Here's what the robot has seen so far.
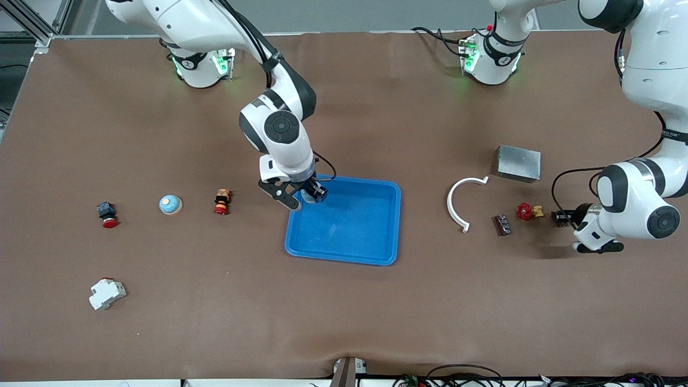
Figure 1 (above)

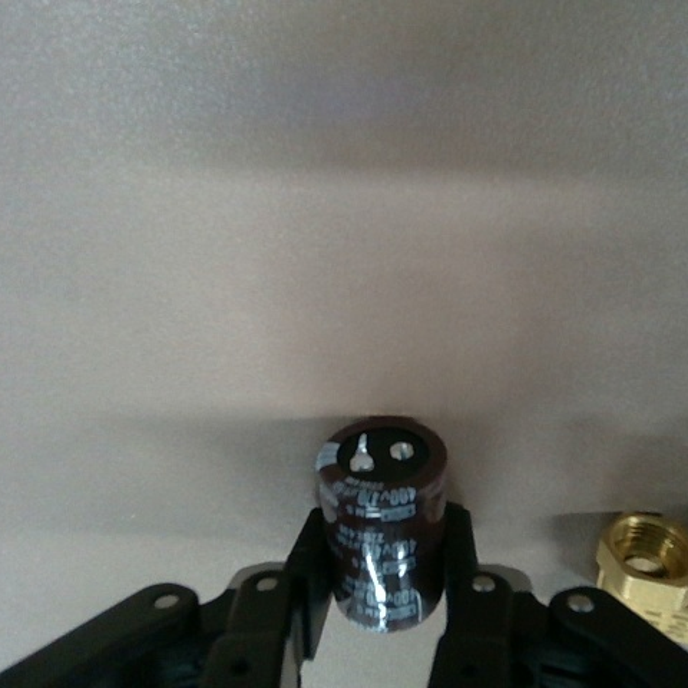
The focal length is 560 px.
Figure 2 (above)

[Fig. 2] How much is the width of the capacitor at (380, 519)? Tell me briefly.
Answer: In reality, the capacitor at (380, 519) is 2.8 cm wide.
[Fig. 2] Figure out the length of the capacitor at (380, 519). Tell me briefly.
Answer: From one end to the other, the capacitor at (380, 519) is roughly 5.2 cm.
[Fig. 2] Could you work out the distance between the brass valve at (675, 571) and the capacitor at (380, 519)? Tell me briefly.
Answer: The brass valve at (675, 571) and the capacitor at (380, 519) are 7.9 cm apart.
